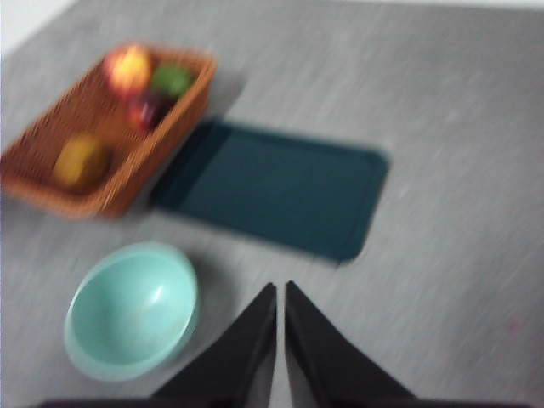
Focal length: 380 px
Tell me which of the surface at <246, 14> and the bowl at <133, 311> is more distant from the lens. -> The surface at <246, 14>
Based on this photo, what's the distance between the bowl at <133, 311> and the surface at <263, 226>, in millimetres? -> About 163 mm
How far are the surface at <31, 342> and the surface at <123, 393> from each other, in millimetres? -> About 126 mm
How far is the surface at <246, 14> from the surface at <59, 57>, in millimetres? -> About 357 mm
Which has the larger depth value, the surface at <263, 226> or the surface at <59, 57>? -> The surface at <59, 57>
what is the distance from camera to the surface at <69, 149> minus the distance to the surface at <31, 342>
Answer in millimetres. -> About 76 mm
What's the z-distance of the surface at <123, 393> from the camera, in millimetres? -> About 358 mm
If you measured straight from the surface at <69, 149> to the surface at <357, 266> with a ruler, what would you get, in millimetres? -> About 374 mm
